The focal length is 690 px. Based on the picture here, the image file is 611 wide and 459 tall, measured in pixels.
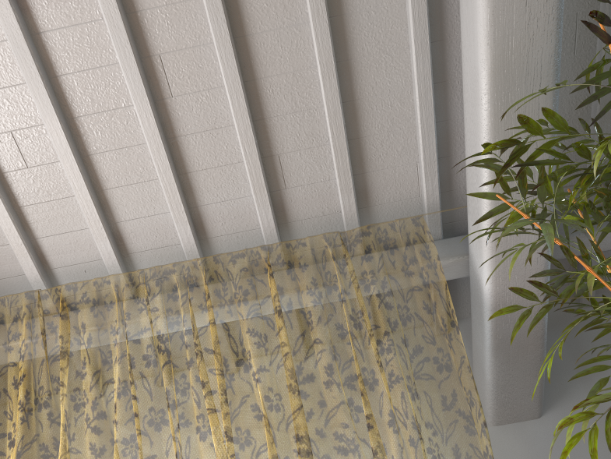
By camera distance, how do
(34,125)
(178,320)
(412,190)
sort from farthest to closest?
(178,320) → (412,190) → (34,125)

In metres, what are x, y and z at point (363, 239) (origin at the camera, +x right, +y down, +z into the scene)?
(0.90, 0.16, 10.88)

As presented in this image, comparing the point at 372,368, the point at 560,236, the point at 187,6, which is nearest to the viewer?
the point at 560,236

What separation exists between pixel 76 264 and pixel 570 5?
8.97 ft

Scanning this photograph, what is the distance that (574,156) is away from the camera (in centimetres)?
359

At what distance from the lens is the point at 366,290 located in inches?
416

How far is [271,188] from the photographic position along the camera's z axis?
3525mm

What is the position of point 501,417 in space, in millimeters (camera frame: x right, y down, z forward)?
(1075, 1031, 3825)

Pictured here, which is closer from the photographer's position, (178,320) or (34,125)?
(34,125)

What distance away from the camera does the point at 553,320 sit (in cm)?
411

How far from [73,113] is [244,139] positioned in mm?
807

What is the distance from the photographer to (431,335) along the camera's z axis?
10309mm

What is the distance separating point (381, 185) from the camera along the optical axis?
3579 mm

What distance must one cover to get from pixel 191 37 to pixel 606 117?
2.01m

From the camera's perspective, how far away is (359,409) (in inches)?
413

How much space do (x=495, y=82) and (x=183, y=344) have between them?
988cm

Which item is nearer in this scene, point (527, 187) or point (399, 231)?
point (527, 187)

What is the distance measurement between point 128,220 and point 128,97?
682mm

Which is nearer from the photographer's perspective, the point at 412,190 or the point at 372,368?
the point at 412,190

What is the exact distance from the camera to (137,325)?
38.7ft

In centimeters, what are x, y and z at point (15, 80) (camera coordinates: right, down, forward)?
(-131, -67, 307)

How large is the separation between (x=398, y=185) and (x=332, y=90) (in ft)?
2.23

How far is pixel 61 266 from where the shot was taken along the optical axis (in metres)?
3.67
